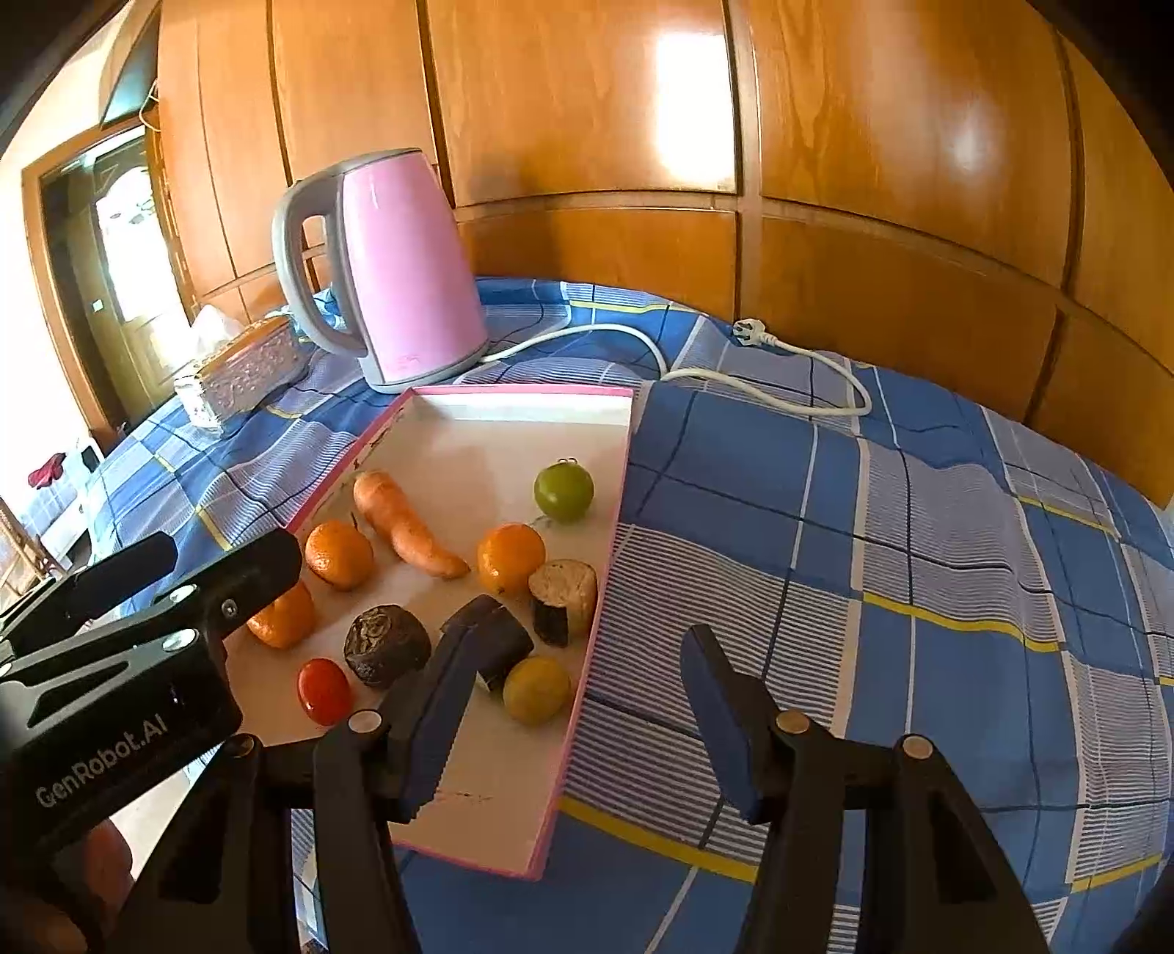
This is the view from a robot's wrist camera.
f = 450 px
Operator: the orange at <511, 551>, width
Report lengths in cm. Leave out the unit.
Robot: 3.2
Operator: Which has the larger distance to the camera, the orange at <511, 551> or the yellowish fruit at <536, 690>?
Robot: orange
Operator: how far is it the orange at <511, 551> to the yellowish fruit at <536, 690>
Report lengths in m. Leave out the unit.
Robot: 0.068
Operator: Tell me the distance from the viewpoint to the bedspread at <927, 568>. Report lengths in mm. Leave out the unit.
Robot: 212
